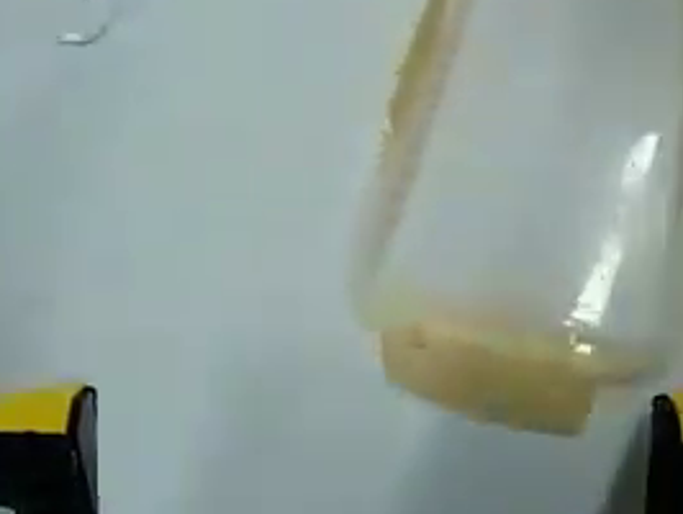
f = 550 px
pixel (29, 168) depth (from camera) ... 28.0 cm
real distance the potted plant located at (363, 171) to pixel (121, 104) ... potted plant not visible
